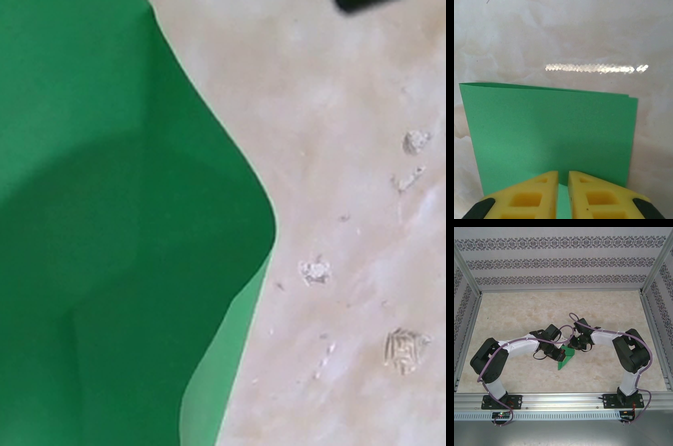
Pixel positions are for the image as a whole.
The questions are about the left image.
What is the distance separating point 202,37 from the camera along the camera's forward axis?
0.445 ft

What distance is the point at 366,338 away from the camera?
6.67 inches

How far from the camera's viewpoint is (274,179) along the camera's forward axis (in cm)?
14.9

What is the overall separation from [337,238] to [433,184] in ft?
0.12

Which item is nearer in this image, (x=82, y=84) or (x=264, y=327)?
(x=82, y=84)

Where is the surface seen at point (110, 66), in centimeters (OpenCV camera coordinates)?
(-2.2, -3.0, 12.3)

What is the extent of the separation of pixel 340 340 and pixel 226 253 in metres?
0.04

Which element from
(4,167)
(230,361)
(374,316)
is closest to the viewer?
(4,167)

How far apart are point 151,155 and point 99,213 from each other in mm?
16

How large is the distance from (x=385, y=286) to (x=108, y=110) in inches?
3.54

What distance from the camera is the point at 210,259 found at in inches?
5.41

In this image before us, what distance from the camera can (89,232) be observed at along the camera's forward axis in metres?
0.12

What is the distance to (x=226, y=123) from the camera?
0.14m

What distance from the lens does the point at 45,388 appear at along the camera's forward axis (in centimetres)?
11.9

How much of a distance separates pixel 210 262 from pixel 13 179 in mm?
45

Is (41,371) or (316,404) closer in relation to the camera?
(41,371)

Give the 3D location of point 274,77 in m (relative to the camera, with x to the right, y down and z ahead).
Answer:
(0.011, -0.032, 0.147)

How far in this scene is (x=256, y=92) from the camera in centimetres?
14.4

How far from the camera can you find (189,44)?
13.4 centimetres

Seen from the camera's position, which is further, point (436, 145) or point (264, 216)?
point (436, 145)

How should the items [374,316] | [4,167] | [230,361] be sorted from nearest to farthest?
[4,167] → [230,361] → [374,316]

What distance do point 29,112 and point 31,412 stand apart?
0.06m

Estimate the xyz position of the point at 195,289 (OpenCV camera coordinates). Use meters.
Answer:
(-0.006, 0.014, 0.135)
